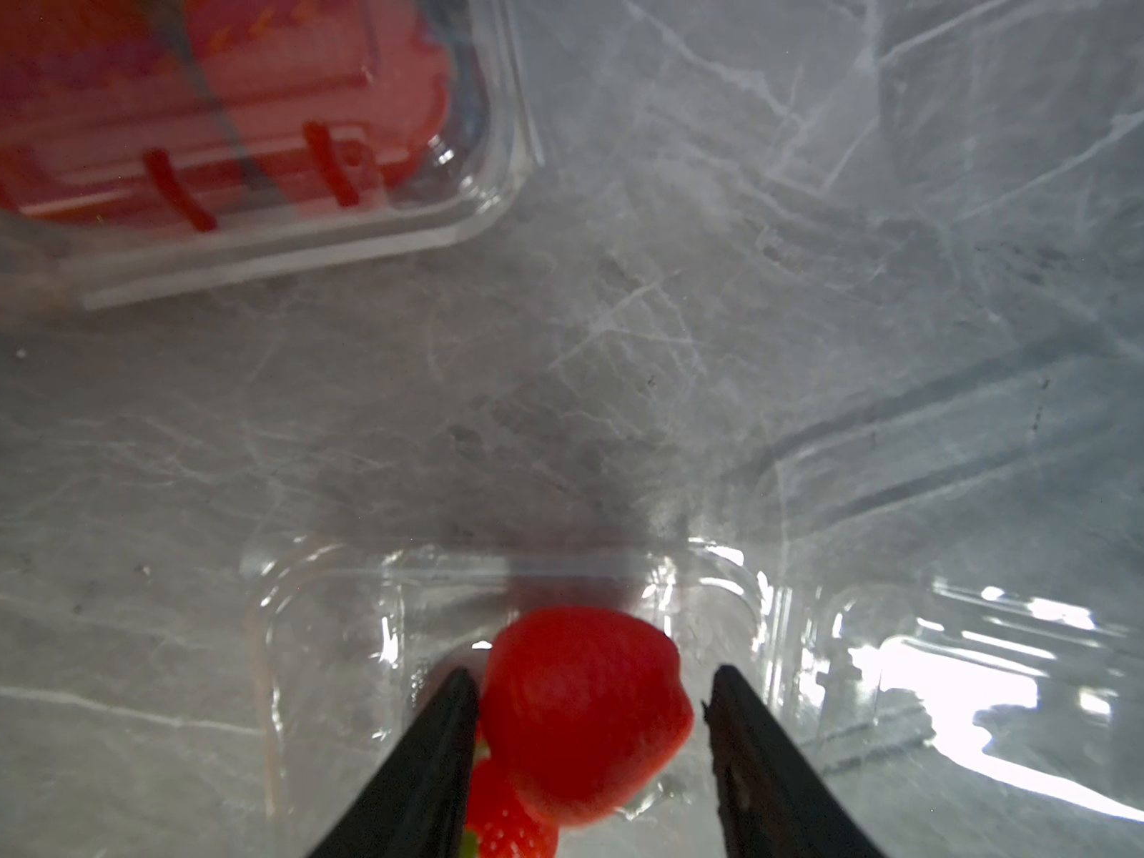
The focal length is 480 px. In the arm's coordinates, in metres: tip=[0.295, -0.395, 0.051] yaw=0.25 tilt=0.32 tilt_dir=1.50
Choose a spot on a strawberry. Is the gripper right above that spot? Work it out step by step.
Strawberry: at (587, 713)
Spot straight below the gripper: (597, 693)
Offset right in the picture ≈ -0.003 m
Offset up in the picture ≈ 0.002 m
Picture right, in the arm's axes = (cos(yaw), sin(yaw)) = (cos(0.25), sin(0.25)) = (0.969, 0.247)
Picture up, in the arm's axes = (-sin(yaw), cos(yaw)) = (-0.247, 0.969)
Move = offset right × picture right + offset up × picture up = -0.003 × (0.969, 0.247) + 0.002 × (-0.247, 0.969) = (-0.003, 0.001) m
Target = tip + move = (0.295, -0.395) + (-0.003, 0.001) = (0.292, -0.394) m
Distance to move = √((-0.003)² + 0.001²) = 0.003 m
Lined up (within 0.02 m)? 0.003 < 0.02, so yes
